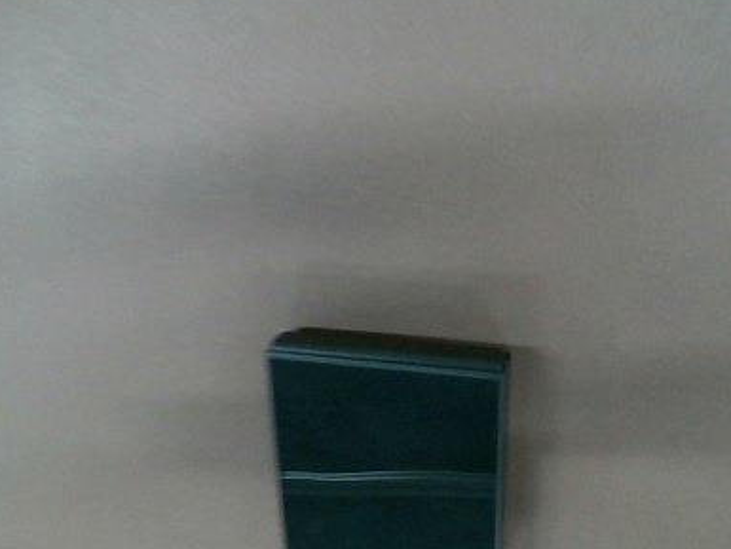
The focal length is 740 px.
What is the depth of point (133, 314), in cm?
24.9
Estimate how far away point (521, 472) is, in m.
0.220
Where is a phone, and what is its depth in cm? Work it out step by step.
Location: (388, 472)
Endpoints: (278, 462), (505, 474)
Size in the image = sqrt((505 - 278)^2 + (474 - 462)^2) = 227 px
Real size: about 6.8 cm
Distance from the camera = focal length * real size / size in the image = 740 * 6.8 / 227 = 22.2 cm
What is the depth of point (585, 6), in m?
0.174
